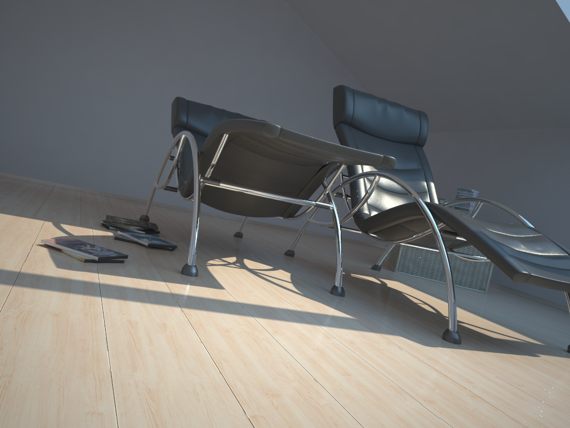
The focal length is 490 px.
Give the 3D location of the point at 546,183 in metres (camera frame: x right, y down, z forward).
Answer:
(2.28, -0.27, 4.31)

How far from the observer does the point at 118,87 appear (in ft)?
16.4

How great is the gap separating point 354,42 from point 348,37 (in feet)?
0.28

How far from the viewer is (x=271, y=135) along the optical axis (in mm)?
1877

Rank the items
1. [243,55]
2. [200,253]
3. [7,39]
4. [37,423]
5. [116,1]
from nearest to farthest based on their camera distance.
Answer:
1. [37,423]
2. [200,253]
3. [7,39]
4. [116,1]
5. [243,55]

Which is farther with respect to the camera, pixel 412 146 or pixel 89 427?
pixel 412 146

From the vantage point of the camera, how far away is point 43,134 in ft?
15.7

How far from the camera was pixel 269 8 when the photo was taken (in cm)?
549

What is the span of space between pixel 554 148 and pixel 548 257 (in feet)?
8.30

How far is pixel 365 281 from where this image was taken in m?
3.14

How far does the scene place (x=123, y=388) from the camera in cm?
98

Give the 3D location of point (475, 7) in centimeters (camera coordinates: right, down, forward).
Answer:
(146, -158, 378)

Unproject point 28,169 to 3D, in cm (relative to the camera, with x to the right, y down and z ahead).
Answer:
(-249, -43, 479)

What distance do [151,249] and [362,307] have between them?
1.13 meters

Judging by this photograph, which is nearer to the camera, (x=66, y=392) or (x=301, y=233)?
(x=66, y=392)

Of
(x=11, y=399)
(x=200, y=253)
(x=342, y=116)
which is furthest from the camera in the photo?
(x=342, y=116)

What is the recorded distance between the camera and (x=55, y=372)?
3.21ft

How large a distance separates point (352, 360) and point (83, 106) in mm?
4338

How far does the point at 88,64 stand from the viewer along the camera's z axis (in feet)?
16.0

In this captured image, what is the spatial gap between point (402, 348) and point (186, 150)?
198cm

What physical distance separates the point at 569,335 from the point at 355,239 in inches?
140

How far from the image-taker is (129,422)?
0.86 meters

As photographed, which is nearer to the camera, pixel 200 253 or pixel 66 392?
pixel 66 392
